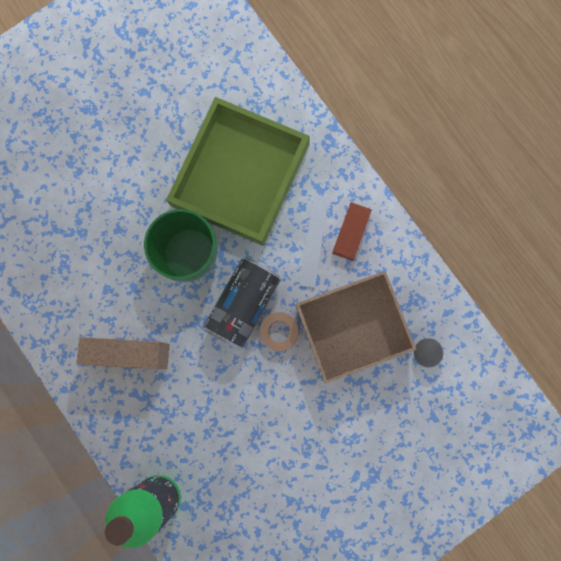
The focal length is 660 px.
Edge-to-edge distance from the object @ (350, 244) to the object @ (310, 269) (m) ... 0.018
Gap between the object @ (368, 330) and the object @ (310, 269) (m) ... 0.019
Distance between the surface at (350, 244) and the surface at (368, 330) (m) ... 0.130
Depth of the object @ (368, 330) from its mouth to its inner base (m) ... 0.068
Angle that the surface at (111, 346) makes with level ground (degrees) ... 0
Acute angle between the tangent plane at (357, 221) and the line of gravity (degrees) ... 90
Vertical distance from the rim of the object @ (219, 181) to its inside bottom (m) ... 0.031
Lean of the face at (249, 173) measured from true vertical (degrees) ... 90
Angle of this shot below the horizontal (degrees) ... 82
